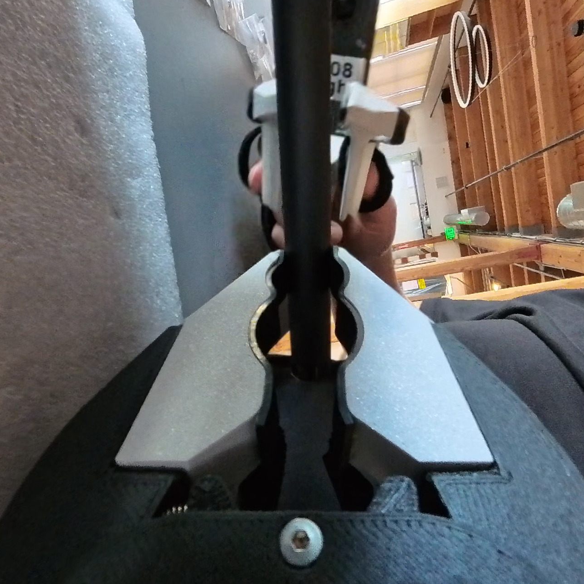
> closest to cam between the spot at pixel (252, 7) and the spot at pixel (126, 337)?
spot at pixel (126, 337)
> Along the viewing direction, how far away is the spot at pixel (432, 338)? Measure in cm.
8.9
> depth check: the spot at pixel (284, 415) vs the spot at pixel (541, 320), which is farther
spot at pixel (541, 320)
> which is nearer, the spot at pixel (413, 318) or the spot at pixel (349, 174)
spot at pixel (413, 318)
> What is the Euclidean distance between the spot at pixel (413, 318) and the spot at pixel (349, 174)? Measure in cm.
10.1
> Based on this photo, what's the distance between the spot at pixel (432, 338) and the spot at pixel (541, 320)? Measure in cm.
22.9
